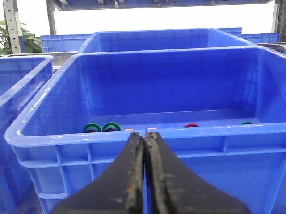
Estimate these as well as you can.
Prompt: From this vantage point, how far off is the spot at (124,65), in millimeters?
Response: Roughly 489 millimeters

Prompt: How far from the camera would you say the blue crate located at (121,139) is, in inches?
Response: Roughly 8.0 inches

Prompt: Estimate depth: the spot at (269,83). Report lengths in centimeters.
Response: Roughly 46.3 centimeters

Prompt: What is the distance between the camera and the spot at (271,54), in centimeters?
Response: Roughly 45.5 centimeters

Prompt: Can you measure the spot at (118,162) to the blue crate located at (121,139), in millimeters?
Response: Roughly 124 millimeters

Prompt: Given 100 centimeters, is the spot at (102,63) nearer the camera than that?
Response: Yes

